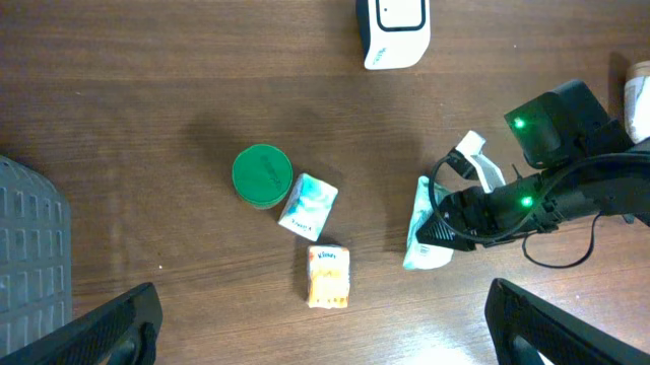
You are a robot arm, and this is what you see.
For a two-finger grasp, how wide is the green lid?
66 millimeters
